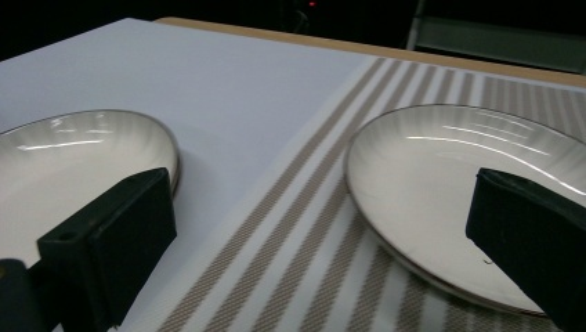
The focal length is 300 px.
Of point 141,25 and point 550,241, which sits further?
point 141,25

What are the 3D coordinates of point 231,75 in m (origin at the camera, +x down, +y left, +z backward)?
(-0.118, 0.078, -0.388)

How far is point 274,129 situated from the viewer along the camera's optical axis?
29.8 centimetres

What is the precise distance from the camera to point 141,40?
0.486 metres

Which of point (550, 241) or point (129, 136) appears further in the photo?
point (129, 136)

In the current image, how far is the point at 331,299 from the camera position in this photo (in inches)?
6.69

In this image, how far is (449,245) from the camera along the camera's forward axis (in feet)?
0.633

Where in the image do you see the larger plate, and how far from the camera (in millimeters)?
(61, 166), 248 millimeters

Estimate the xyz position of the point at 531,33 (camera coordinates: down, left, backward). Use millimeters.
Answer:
(-588, -1059, -1316)

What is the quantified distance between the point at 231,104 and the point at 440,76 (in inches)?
10.05

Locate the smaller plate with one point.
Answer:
[471, 187]

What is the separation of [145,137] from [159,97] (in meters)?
0.129

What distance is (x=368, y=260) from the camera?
0.187m

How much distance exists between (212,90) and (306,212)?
216 millimetres

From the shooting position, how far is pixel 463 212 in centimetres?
21.2

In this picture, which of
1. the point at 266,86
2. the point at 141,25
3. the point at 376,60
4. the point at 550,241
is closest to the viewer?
the point at 550,241

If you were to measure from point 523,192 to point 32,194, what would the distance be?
0.300 m

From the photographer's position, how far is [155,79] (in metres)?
0.385

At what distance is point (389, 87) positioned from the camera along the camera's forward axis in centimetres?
35.2
